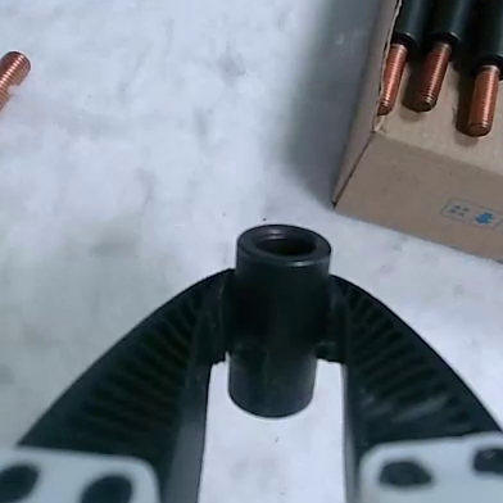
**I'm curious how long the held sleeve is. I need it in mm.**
42 mm or so.

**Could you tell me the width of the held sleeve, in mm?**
It's about 21 mm across.

